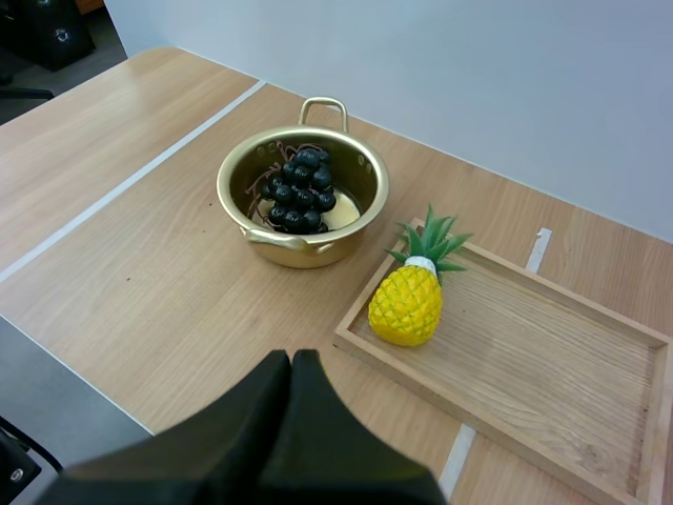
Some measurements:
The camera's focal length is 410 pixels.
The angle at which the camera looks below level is 53 deg.
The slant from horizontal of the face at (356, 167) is 76 deg.
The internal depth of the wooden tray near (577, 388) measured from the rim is 15 mm.
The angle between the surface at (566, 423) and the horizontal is 0 deg.
